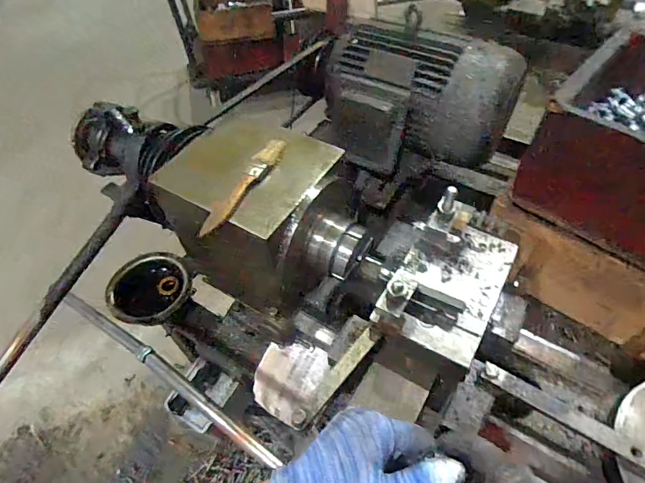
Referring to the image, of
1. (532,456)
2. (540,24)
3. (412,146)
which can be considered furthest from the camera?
(540,24)

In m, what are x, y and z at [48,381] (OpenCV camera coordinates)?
(-0.864, 0.444, 1.284)

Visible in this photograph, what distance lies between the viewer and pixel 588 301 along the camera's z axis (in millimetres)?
605

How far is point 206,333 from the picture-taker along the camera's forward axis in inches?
26.84

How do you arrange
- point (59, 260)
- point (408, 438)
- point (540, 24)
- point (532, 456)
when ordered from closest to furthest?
point (408, 438) < point (532, 456) < point (59, 260) < point (540, 24)

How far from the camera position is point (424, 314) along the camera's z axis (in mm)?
449

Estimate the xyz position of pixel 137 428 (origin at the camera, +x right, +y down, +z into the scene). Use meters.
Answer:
(-0.590, 0.598, 1.297)

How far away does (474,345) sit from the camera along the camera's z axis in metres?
0.426

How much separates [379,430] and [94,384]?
1.411 metres

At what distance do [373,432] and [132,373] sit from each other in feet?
4.492

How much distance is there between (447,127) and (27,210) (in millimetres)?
579

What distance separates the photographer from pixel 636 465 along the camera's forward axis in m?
0.393

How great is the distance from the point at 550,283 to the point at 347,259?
1.199 ft

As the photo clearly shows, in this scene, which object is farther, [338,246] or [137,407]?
[137,407]

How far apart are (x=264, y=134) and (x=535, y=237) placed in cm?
42.6

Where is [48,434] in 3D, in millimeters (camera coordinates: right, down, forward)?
(-892, 628, 1325)

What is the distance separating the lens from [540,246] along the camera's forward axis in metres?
0.599

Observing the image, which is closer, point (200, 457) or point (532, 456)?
point (532, 456)

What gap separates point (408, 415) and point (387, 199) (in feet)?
1.275

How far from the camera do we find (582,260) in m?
0.572

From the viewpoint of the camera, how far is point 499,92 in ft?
1.989

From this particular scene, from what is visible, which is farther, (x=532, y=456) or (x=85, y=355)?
(x=85, y=355)

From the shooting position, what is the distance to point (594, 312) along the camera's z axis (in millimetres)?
610
